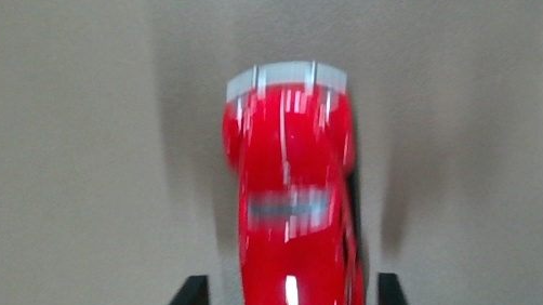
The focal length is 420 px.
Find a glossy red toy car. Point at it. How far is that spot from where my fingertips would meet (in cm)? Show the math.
Where the fingertips would meet: at (293, 293), depth ~ 16.4 cm
Glossy red toy car: at (293, 239), depth ~ 13.9 cm
Ahead = object depth - fingertip depth = 13.9 - 16.4 = -2.5 cm
Right of the fingertips ~ 0.2 cm
Down from the fingertips ~ -2.7 cm
Straight-line distance = sqrt(ahead**2 + right**2 + down**2) = sqrt((-2.5)**2 + 0.2**2 + (-2.7)**2) = 3.7 cm
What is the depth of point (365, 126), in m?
0.159
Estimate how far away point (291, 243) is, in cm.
13.9
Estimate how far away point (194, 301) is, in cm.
14.2
